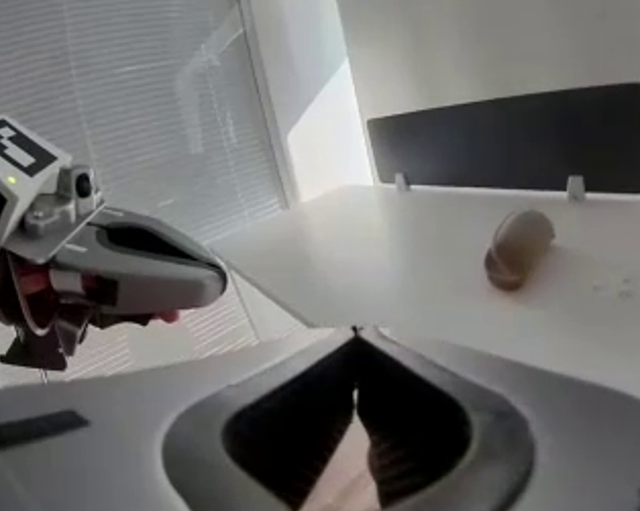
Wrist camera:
Q: Taking depth into account, what's the distance between point (135, 206) and the case at (520, 247)? Tell me briefly.
A: 961 millimetres or so.
Q: From the camera, how far is the case at (520, 247)? Tell me briefly.
A: 397 millimetres from the camera.
Q: For this photo, is point (100, 37) or point (569, 121) closer to the camera? Tell me briefly.
A: Should be point (569, 121).
Q: Calculate the distance from point (229, 51) to point (100, 37). Tell me briefly.
A: Roughly 401 millimetres in a straight line.
Q: How far off is point (427, 96) from whoever took this picture? Tell me briefly.
A: I'd estimate 868 millimetres.
Q: Give me the depth of point (532, 218). Tell me briefly.
A: Approximately 427 millimetres.
